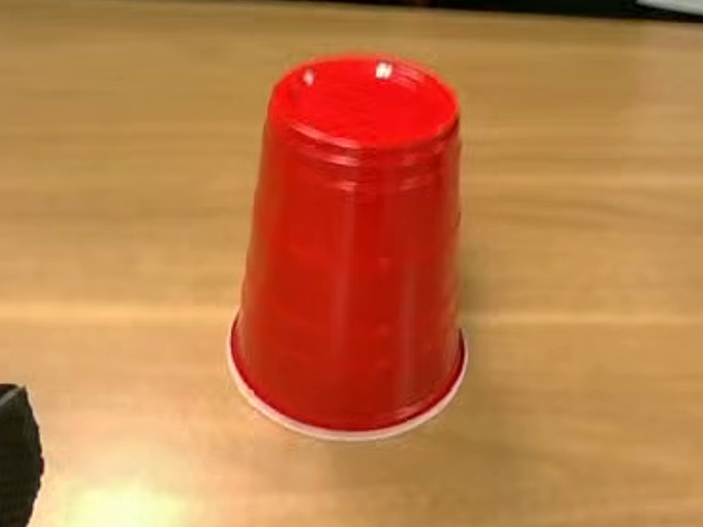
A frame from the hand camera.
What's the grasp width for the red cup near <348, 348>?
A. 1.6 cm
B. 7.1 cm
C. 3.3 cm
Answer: B.
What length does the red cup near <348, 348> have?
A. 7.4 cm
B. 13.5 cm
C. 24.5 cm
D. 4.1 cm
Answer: B.
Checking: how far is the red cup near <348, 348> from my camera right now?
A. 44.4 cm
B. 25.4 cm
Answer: B.
